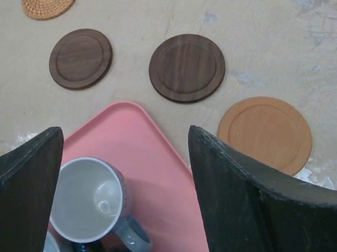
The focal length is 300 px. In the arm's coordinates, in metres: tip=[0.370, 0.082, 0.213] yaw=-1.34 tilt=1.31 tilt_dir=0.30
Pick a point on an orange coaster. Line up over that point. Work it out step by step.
Orange coaster: at (264, 135)
Spot straight below the gripper: (174, 185)
Gap right in the picture: about 0.097 m
Gap up in the picture: about 0.046 m
Picture right, in the arm's axes = (cos(yaw), sin(yaw)) = (cos(-1.34), sin(-1.34)) = (0.229, -0.973)
Picture up, in the arm's axes = (-sin(yaw), cos(yaw)) = (0.973, 0.229)
Move = gap right * picture right + gap up * picture up = 0.097 * (0.229, -0.973) + 0.046 * (0.973, 0.229) = (0.067, -0.084) m
New position = tip + move = (0.370, 0.082) + (0.067, -0.084) = (0.437, -0.002) m
Length of the move = sqrt(0.067^2 + (-0.084)^2) = 0.107 m
Lined up already (within 0.02 m)? 0.107 >= 0.02, so no
